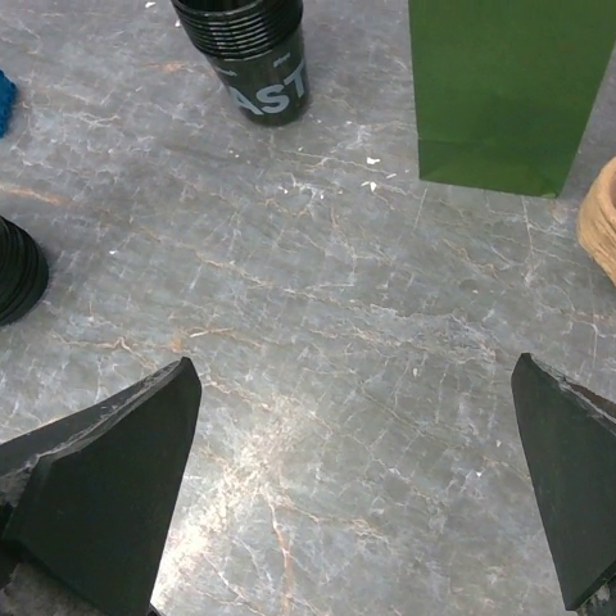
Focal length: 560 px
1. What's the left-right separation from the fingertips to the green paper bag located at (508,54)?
It's 8.5 centimeters right.
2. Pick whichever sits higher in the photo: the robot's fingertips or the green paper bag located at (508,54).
In the photo, the green paper bag located at (508,54) appears higher than the robot's fingertips.
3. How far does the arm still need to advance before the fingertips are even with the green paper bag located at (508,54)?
Approx. 22.6 centimeters.
